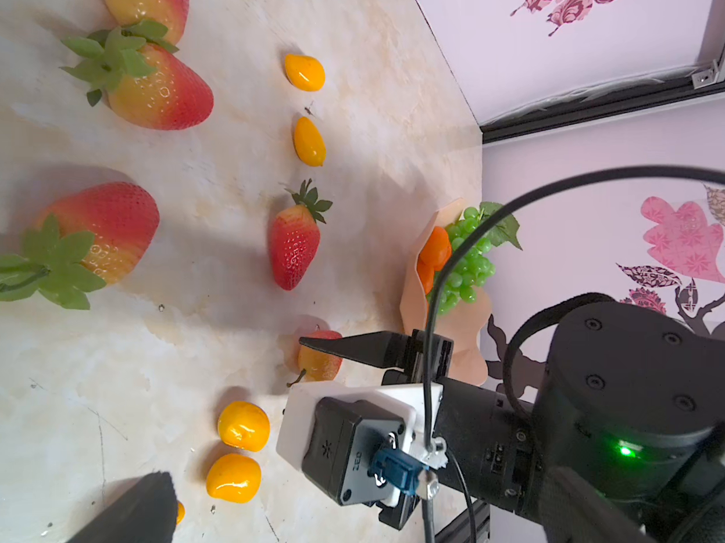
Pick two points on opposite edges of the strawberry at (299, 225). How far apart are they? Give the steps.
Real size: about 6.9 cm
Edges: (274, 278), (317, 191)
Apparent size = sqrt((317 - 274)^2 + (278 - 191)^2) = 97 px
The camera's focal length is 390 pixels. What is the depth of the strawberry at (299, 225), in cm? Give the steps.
Distance from the camera = focal length * real size / apparent size = 390 * 6.9 / 97 = 27.7 cm
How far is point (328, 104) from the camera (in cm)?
36.7
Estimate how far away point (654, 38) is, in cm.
68.6
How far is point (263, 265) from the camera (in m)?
0.287
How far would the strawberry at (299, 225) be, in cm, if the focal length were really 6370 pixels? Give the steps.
Distance from the camera = focal length * real size / apparent size = 6370 * 6.9 / 97 = 453.1 cm
